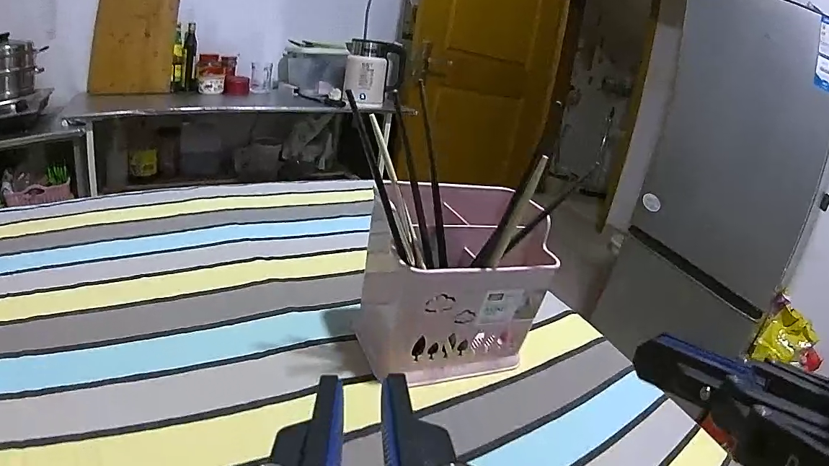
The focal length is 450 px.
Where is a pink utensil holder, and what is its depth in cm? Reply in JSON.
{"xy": [431, 326], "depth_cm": 33.1}
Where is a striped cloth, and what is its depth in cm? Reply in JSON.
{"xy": [83, 355], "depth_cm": 31.6}
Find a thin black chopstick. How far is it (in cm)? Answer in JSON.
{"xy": [399, 248], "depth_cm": 31.6}
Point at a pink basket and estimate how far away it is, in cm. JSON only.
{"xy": [39, 192], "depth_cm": 100.5}
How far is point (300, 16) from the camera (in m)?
1.54
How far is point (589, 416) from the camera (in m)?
0.34
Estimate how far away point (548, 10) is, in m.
1.64
